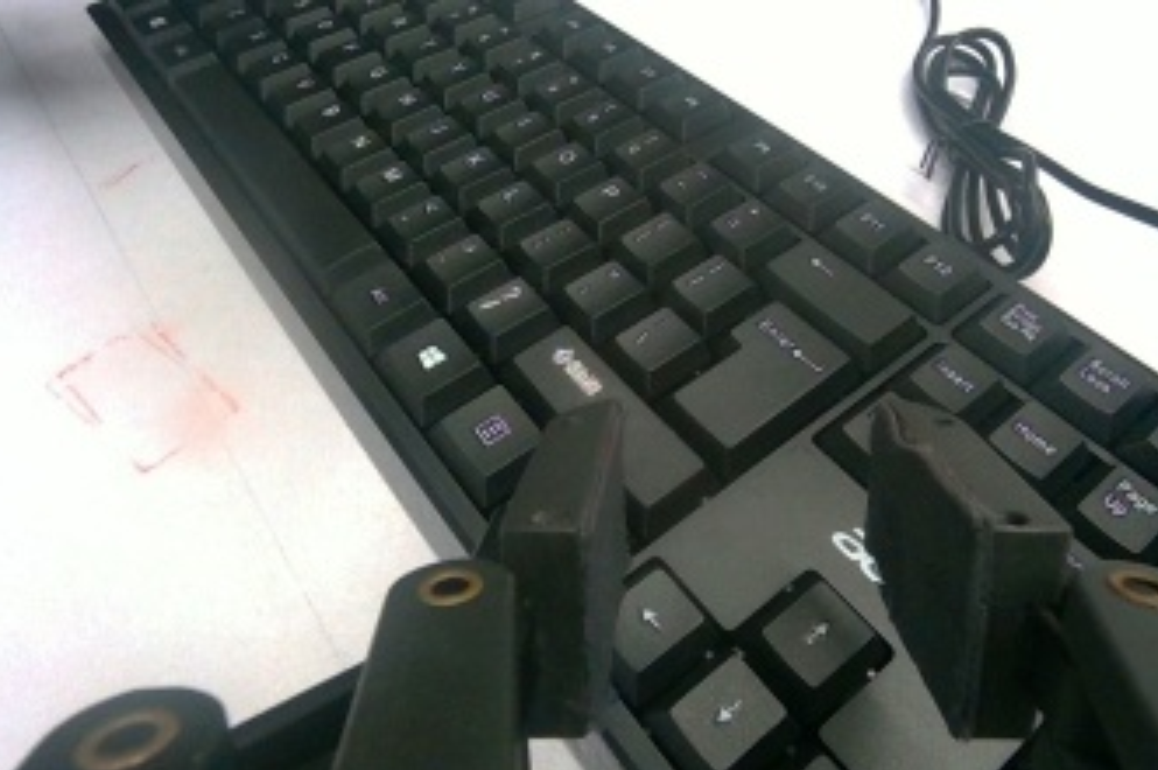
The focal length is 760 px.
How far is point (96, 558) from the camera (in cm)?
15.0
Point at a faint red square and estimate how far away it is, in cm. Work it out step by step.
Pixel: (134, 390)
Edges: (105, 436), (181, 354)
Apparent size = sqrt((181 - 105)^2 + (436 - 354)^2) = 112 px
Physical size ≈ 2.5 cm
Distance from the camera = focal length * physical size / apparent size = 760 * 2.5 / 112 = 17.0 cm
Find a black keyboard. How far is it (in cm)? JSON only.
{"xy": [551, 236], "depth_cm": 17.5}
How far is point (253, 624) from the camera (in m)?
0.142
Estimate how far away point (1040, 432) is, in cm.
14.1
